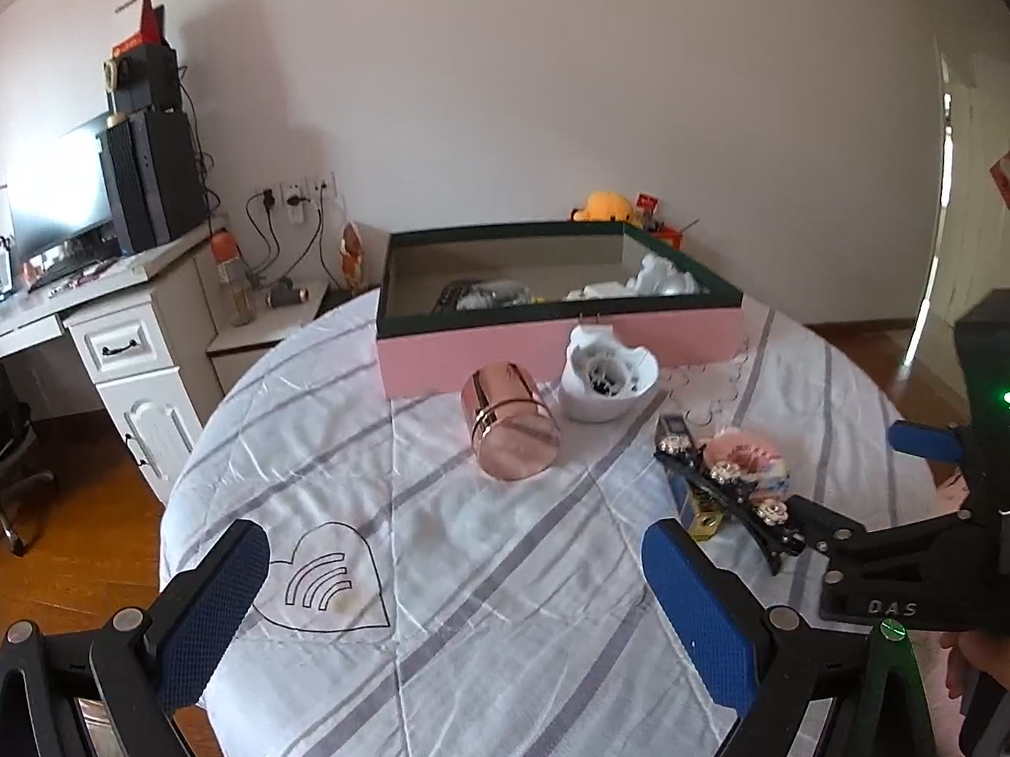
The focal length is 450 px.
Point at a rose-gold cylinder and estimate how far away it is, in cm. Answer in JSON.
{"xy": [513, 427], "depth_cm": 22.0}
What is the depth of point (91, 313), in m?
0.79
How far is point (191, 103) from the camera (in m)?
1.00
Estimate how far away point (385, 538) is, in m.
0.20
